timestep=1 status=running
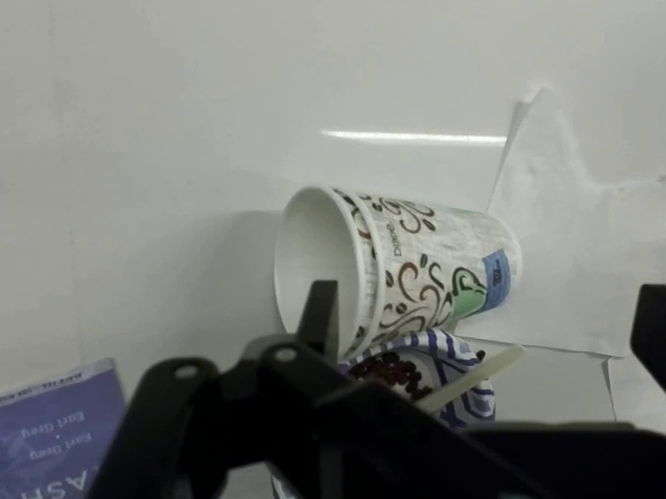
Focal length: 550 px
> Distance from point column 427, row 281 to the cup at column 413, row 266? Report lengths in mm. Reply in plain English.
The cup at column 413, row 266 and point column 427, row 281 are 13 mm apart.
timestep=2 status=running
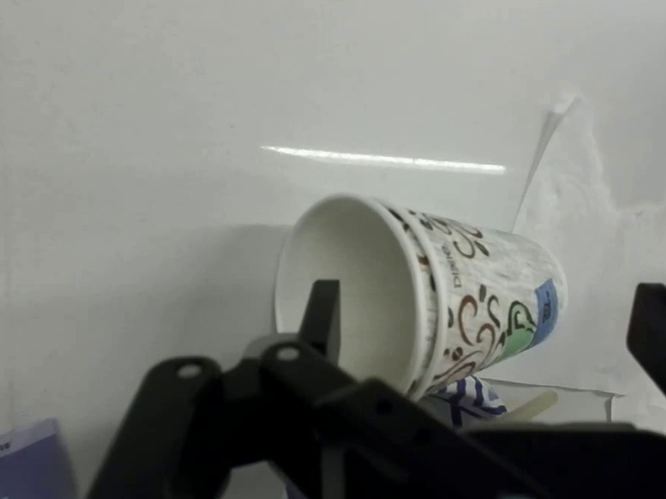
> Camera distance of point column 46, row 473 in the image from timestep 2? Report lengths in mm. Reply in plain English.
Point column 46, row 473 in the image from timestep 2 appears at a camera distance of 217 mm.
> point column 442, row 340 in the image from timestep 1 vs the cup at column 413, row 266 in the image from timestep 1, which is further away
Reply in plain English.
Out of point column 442, row 340 in the image from timestep 1 and the cup at column 413, row 266 in the image from timestep 1, the one further from the camera is point column 442, row 340 in the image from timestep 1.
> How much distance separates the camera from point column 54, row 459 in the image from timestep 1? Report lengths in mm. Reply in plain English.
The camera sees point column 54, row 459 in the image from timestep 1 at a depth of 293 mm.
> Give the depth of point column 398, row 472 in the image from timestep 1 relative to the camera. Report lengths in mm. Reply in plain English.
Measured from the camera, point column 398, row 472 in the image from timestep 1 is 79 mm away.
